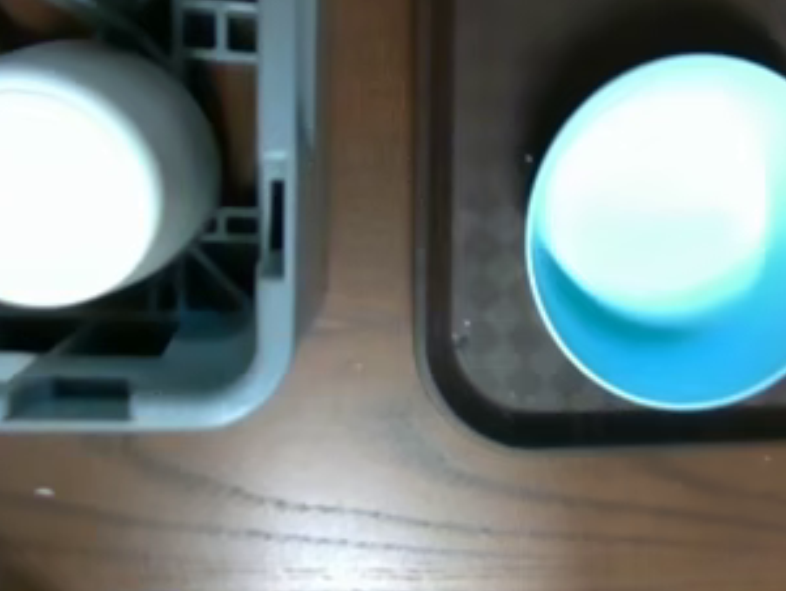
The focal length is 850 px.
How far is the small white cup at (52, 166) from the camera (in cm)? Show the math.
True size ≈ 5.7 cm
Edge pixels: (15, 54), (96, 297)
Size in pixels = √((96 − 15)² + (297 − 54)²) = 256 px
Distance = focal length × true size ÷ size in pixels = 850 × 5.7 ÷ 256 = 18.9 cm
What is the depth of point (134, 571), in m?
0.321
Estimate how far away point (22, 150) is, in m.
0.190
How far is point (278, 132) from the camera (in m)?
0.205
